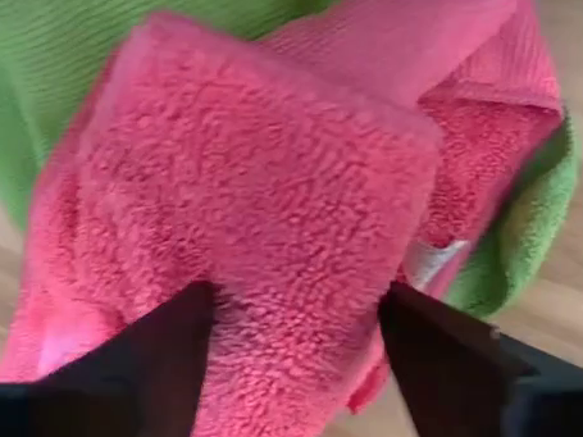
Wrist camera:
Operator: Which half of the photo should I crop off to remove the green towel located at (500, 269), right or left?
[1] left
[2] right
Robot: [2] right
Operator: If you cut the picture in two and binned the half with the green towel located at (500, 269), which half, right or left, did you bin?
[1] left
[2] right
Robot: [2] right
